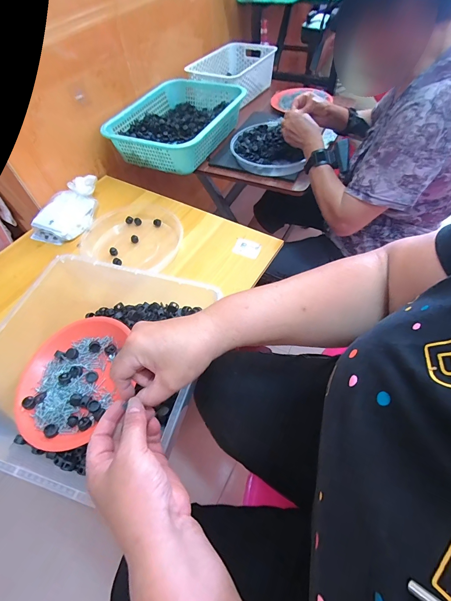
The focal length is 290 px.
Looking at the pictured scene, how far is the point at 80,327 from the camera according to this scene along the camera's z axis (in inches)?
19.91

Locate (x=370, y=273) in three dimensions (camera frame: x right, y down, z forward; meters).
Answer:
(0.156, -0.029, 0.315)

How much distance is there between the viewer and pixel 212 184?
1.047m

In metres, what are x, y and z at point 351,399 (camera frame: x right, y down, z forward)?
(0.093, 0.074, 0.218)

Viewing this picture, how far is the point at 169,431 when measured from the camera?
0.397 m

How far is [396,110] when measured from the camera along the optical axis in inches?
24.22

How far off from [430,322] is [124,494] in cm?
26.0

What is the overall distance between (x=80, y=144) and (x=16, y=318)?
25.70 inches

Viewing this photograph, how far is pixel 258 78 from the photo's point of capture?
1.190 meters

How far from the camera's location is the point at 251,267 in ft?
2.165

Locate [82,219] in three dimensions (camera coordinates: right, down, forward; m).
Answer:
(-0.398, -0.227, 0.819)

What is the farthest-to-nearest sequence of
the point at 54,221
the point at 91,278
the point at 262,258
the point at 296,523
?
the point at 54,221 > the point at 262,258 > the point at 91,278 > the point at 296,523

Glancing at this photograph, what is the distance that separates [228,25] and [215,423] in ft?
6.575

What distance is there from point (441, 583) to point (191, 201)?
4.962ft

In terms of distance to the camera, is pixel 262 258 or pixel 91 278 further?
pixel 262 258

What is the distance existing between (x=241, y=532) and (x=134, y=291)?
0.400m

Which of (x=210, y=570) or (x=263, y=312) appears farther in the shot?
(x=263, y=312)

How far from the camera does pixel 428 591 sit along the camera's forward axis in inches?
5.19

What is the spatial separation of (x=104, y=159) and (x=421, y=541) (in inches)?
47.06

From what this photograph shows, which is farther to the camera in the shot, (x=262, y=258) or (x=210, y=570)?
(x=262, y=258)

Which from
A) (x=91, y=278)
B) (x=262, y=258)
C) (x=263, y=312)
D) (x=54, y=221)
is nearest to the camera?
(x=263, y=312)

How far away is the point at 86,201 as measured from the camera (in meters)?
0.829

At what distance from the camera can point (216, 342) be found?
0.293 m
